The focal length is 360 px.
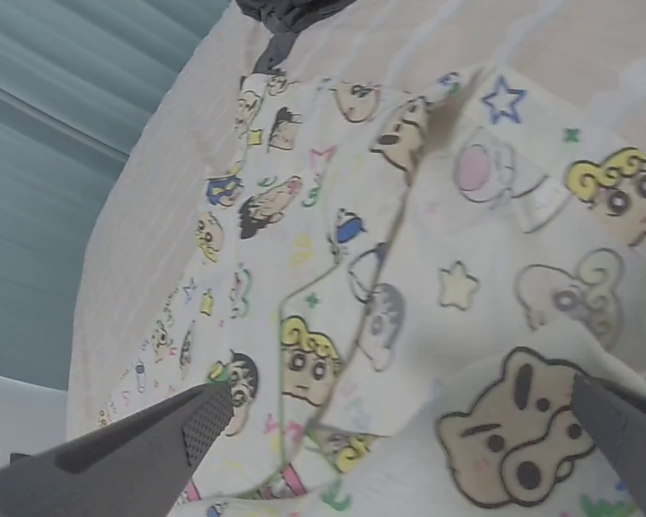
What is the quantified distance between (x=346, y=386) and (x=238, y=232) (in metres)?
0.155

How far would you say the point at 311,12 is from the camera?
1.264ft

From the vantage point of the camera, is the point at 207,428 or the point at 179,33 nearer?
the point at 207,428

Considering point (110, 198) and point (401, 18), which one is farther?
point (110, 198)

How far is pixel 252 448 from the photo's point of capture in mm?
203

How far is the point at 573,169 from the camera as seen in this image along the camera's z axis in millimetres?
117

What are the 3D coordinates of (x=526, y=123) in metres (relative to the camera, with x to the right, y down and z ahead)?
(0.090, -0.059, 0.136)

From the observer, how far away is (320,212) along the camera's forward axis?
0.801ft

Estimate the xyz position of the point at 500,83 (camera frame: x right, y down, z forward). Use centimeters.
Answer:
(8.5, -8.4, 14.7)

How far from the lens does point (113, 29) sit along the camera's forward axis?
1.130 metres

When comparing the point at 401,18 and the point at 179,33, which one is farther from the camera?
the point at 179,33

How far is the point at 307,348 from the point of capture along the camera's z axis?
194mm

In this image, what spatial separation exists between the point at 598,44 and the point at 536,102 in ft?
0.166

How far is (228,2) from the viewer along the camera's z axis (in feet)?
4.002

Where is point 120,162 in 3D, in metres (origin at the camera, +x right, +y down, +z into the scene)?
(-0.890, -0.385, 1.456)

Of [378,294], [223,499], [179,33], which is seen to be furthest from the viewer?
[179,33]

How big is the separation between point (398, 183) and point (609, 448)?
140mm

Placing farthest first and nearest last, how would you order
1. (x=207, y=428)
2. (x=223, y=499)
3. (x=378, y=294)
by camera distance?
(x=223, y=499) > (x=378, y=294) > (x=207, y=428)

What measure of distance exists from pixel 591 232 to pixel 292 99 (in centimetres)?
27.3

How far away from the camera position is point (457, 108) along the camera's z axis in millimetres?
166

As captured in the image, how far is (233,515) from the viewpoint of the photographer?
18.7 cm

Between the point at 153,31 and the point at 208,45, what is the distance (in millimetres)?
534

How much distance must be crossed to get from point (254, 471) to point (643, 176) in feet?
0.786
